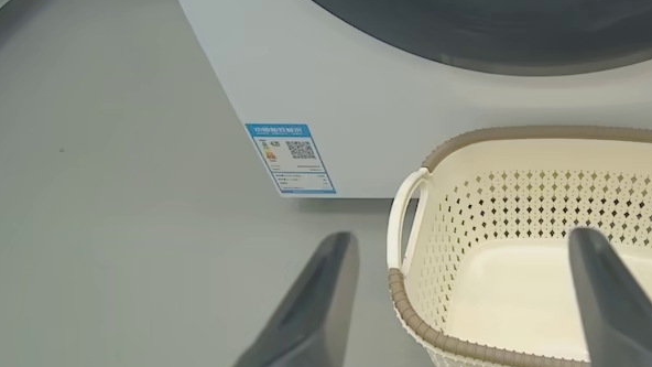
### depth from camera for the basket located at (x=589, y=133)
43.7 centimeters.

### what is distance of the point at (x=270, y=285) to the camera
58.7 centimeters.

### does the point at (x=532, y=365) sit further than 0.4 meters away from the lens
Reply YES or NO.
NO.

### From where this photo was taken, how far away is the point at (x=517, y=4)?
34.6 centimeters.

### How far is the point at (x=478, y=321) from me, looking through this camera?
48.7 centimeters.

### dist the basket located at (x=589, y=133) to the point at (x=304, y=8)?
25.9 centimeters.

